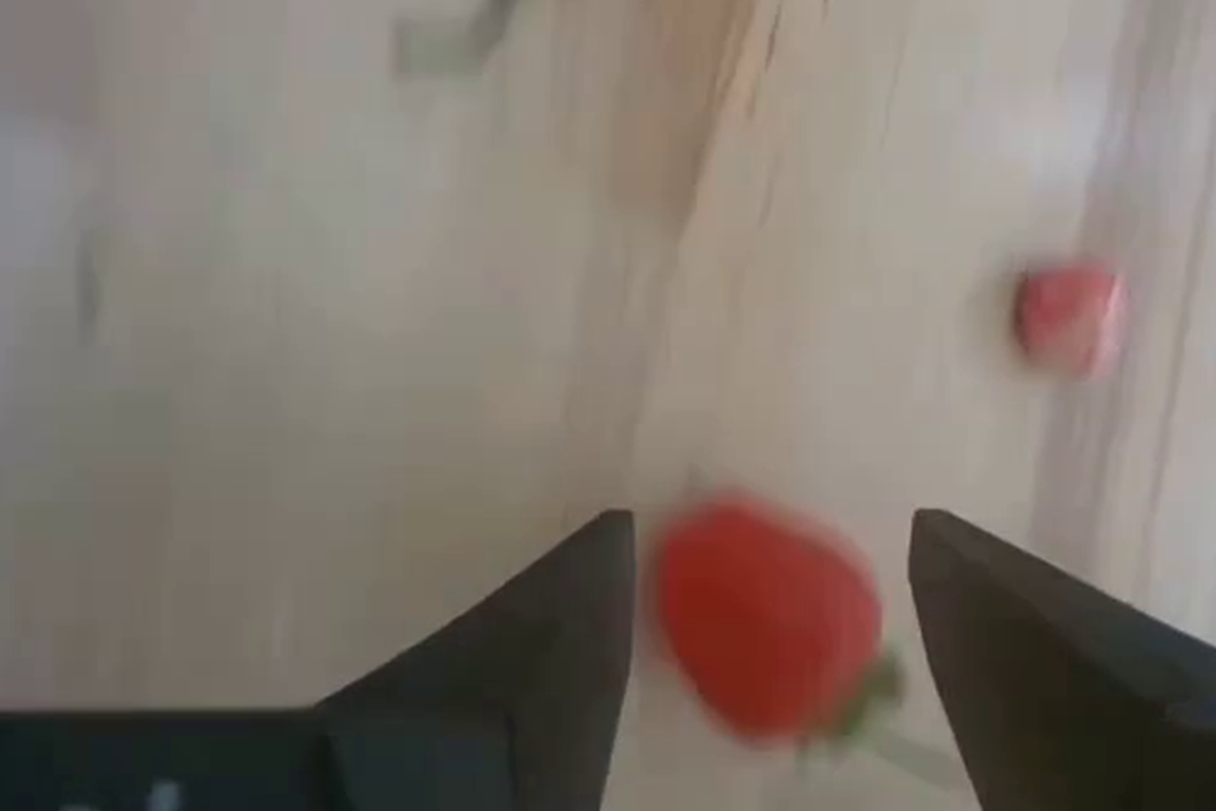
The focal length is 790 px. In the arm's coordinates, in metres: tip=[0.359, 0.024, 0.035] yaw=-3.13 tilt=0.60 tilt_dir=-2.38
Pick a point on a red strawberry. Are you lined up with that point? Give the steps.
Red strawberry: at (766, 619)
Going straight down, the gripper lands at: (653, 505)
Error right in the picture: about 0.012 m
Error up in the picture: about -0.018 m
Picture right, in the arm's axes = (cos(yaw), sin(yaw)) = (cos(-3.13), sin(-3.13)) = (-1.000, -0.012)
Picture up, in the arm's axes = (-sin(yaw), cos(yaw)) = (0.012, -1.000)
Move = error right * picture right + error up * picture up = 0.012 * (-1.000, -0.012) + (-0.018) * (0.012, -1.000) = (-0.012, 0.018) m
Goal = tip + move = (0.359, 0.024) + (-0.012, 0.018) = (0.347, 0.042) m
Length of the move = sqrt((-0.012)^2 + 0.018^2) = 0.022 m
Lined up (within 0.02 m)? 0.022 >= 0.02, so no
